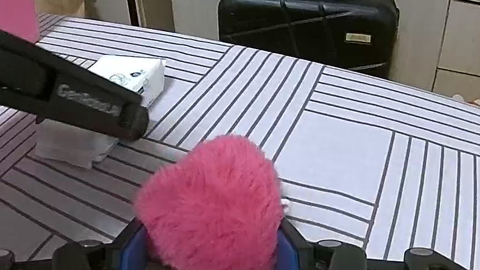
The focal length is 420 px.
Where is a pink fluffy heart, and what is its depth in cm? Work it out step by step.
Position in the image: (214, 210)
Opposite edges: (149, 250), (281, 196)
Apparent span = √((281 - 149)² + (250 - 196)²) = 143 px
Real span ≈ 4.8 cm
Distance = focal length · real span / apparent span = 420 · 4.8 / 143 = 14.1 cm
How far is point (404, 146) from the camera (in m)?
0.21
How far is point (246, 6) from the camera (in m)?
0.77
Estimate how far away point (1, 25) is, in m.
0.30
